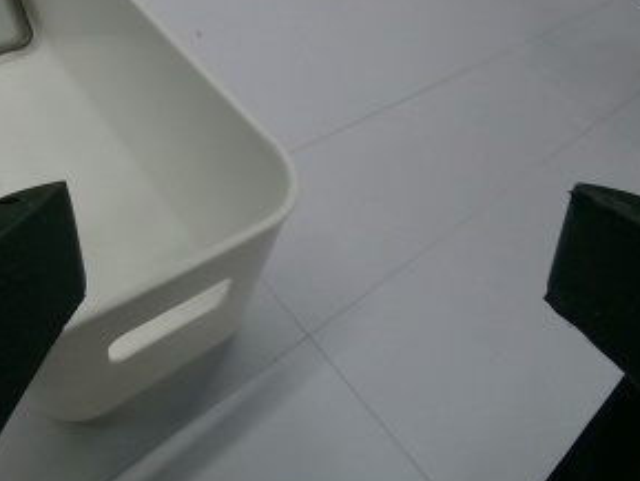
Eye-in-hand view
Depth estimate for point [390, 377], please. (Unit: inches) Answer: About 8.6 in.
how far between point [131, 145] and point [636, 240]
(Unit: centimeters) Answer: About 22.1 cm.
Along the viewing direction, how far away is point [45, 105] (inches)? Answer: About 10.0 in.
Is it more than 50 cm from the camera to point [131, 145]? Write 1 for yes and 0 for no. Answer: 0
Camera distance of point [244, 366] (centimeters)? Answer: About 20.3 cm.
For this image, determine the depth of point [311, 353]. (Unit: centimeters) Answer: About 21.4 cm.
